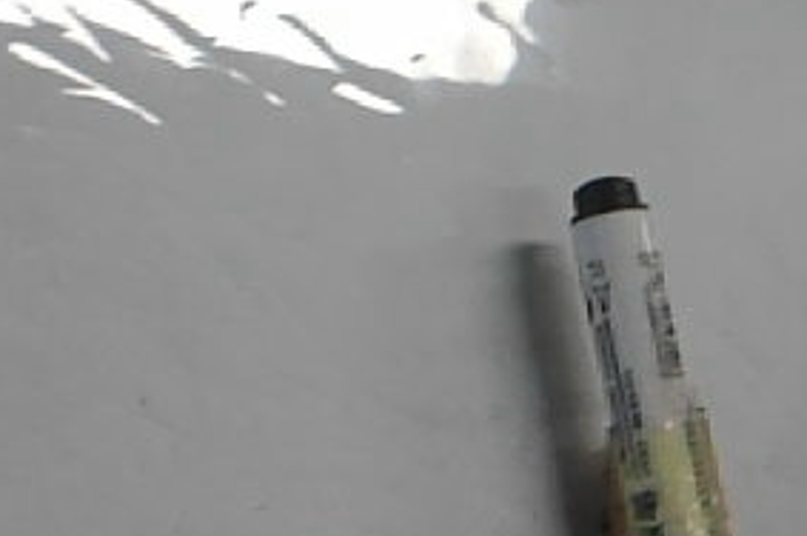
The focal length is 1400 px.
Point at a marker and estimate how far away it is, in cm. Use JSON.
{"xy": [668, 480], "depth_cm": 26.3}
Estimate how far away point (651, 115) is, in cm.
30.1
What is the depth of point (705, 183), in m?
0.30
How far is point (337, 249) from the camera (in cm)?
25.7
